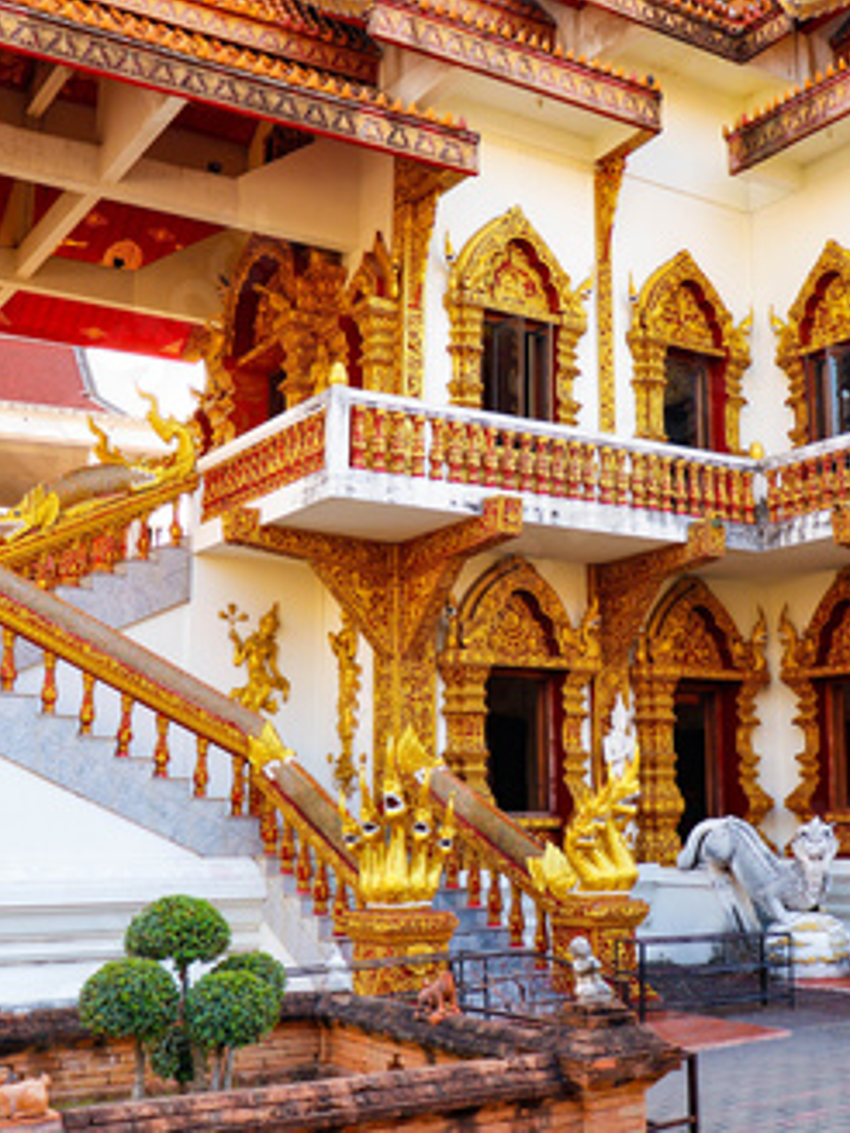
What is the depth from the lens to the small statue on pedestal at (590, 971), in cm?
532.0
